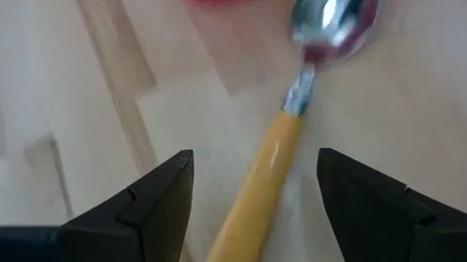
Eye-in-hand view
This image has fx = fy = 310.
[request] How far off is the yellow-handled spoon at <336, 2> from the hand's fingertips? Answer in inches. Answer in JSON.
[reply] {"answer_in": 3.3}
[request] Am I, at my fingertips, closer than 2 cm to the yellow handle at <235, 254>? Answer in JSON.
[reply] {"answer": false}
